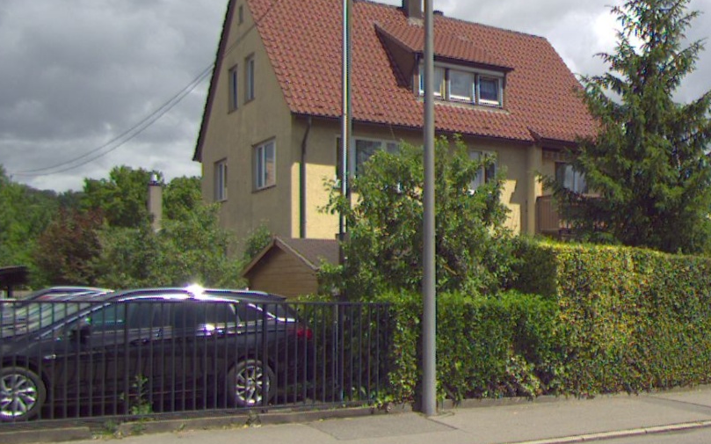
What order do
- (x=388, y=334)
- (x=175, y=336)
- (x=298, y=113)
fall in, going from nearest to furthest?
(x=175, y=336) → (x=388, y=334) → (x=298, y=113)

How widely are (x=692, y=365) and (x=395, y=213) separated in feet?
17.9

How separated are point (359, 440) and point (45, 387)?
3.39m

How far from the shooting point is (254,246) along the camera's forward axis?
72.8 ft

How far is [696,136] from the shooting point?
18013mm

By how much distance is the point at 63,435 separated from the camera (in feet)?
30.6

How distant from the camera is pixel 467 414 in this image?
1056cm

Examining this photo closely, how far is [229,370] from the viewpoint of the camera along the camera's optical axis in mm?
10784

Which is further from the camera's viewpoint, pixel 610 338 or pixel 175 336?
pixel 610 338

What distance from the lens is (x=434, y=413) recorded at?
1063cm

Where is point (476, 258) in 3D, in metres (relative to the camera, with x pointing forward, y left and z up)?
(12.50, -1.77, -0.51)

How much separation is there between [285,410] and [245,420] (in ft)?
2.05

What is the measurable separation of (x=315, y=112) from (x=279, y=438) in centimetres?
1638

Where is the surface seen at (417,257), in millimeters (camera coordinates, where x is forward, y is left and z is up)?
(11220, -828, -438)

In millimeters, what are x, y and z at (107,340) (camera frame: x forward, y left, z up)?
(9881, 2663, -1262)

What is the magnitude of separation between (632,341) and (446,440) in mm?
5130

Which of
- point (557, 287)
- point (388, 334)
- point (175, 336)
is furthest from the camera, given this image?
point (557, 287)

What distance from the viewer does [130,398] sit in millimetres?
11511

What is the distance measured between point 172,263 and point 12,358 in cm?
1110

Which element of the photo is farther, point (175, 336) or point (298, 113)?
point (298, 113)

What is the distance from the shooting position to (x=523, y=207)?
2786 centimetres

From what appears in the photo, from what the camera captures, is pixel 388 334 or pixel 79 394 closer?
pixel 79 394

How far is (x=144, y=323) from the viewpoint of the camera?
33.1ft
